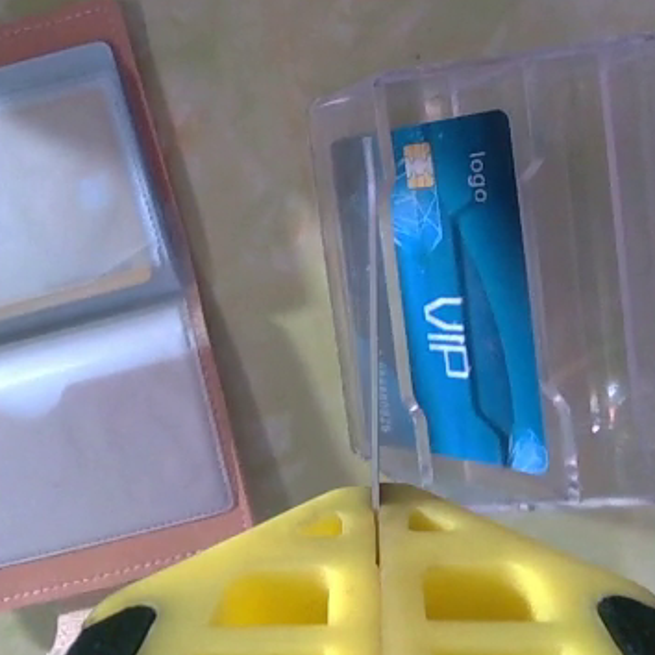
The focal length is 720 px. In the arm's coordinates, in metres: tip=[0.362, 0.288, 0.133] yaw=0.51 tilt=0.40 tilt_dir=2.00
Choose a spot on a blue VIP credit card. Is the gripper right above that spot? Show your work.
Blue VIP credit card: pixel (465, 291)
Going straight down, the gripper lands at: (359, 351)
Error right in the picture ≈ 0.026 m
Error up in the picture ≈ 0.020 m
Picture right, in the arm's axes = (cos(yaw), sin(yaw)) = (cos(0.51), sin(0.51)) = (0.873, 0.488)
Picture up, in the arm's axes = (-sin(yaw), cos(yaw)) = (-0.488, 0.873)
Move = error right × picture right + error up × picture up = 0.026 × (0.873, 0.488) + 0.020 × (-0.488, 0.873) = (0.013, 0.030) m
New position = tip + move = (0.362, 0.288) + (0.013, 0.030) = (0.375, 0.318) m
Distance to move = √(0.013² + 0.030²) = 0.033 m
Lined up (within 0.02 m)? 0.033 ≥ 0.02, so no
